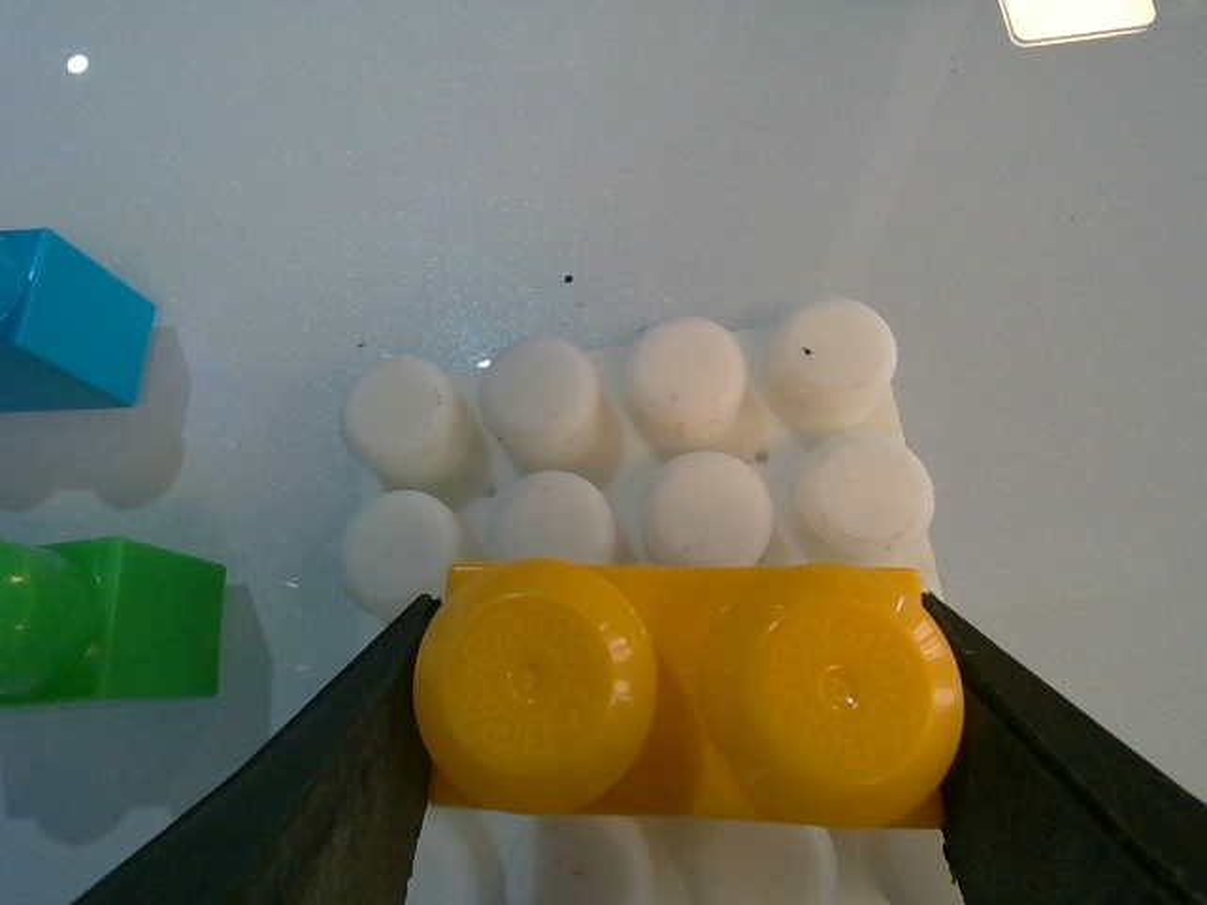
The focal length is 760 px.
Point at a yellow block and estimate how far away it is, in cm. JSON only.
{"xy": [689, 707], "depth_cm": 8.5}
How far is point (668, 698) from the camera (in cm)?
8.5
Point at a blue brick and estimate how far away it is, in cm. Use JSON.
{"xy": [66, 327], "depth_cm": 17.9}
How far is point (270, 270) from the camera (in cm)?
21.4
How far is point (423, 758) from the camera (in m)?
0.088
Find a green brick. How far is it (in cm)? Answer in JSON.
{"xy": [131, 619], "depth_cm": 14.6}
